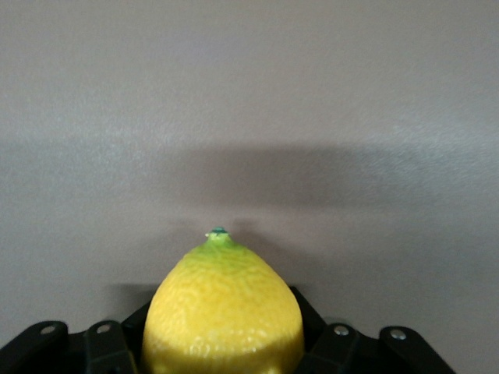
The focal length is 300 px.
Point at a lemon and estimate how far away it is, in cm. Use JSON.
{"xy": [224, 315], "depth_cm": 9.5}
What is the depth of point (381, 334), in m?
0.106
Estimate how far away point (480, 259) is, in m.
0.153
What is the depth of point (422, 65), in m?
0.142
